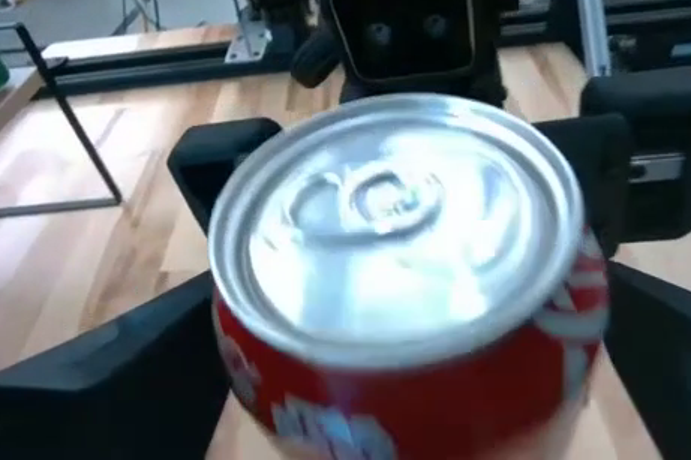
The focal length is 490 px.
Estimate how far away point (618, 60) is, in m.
0.646
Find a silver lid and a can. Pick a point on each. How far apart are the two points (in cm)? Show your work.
Silver lid: at (399, 215), depth ≈ 7.3 cm
Can: at (409, 310), depth ≈ 6.4 cm
Offset across the image ≈ 1.2 cm
Depth offset = 7.3 - 6.4 = 0.9 cm
Straight-line distance = sqrt(offset across the image^2 + depth offset^2) = sqrt(1.2^2 + 0.9^2) = 1.5 cm
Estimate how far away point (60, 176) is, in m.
0.517
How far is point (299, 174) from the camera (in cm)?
8.1
